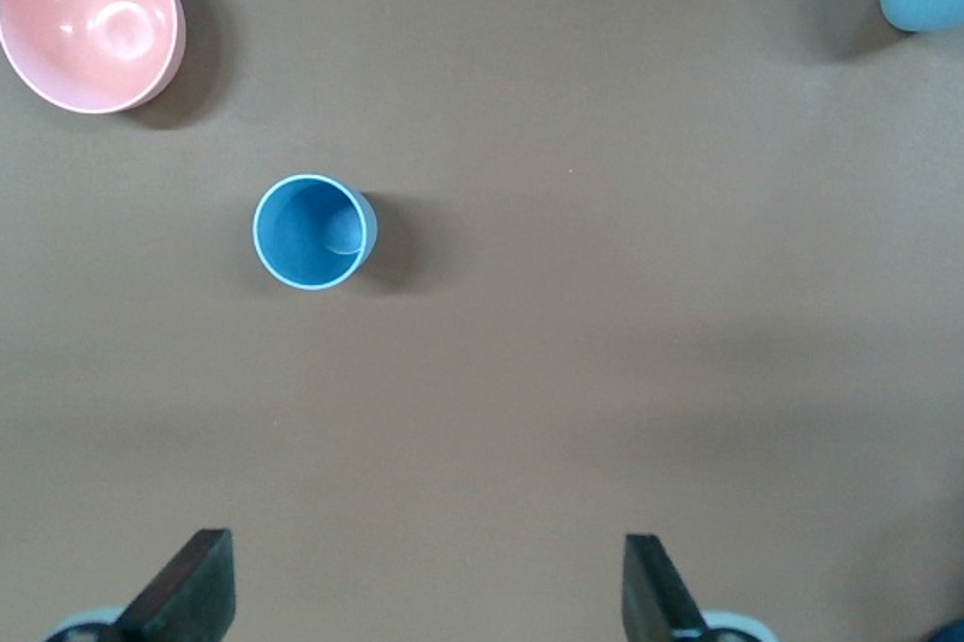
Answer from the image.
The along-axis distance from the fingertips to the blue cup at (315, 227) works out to 399 mm.
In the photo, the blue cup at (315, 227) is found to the left of the gripper.
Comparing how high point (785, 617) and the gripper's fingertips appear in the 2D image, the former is lower.
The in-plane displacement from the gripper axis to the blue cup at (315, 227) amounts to 120 mm to the left and 81 mm up.
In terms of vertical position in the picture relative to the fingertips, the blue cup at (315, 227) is further up.
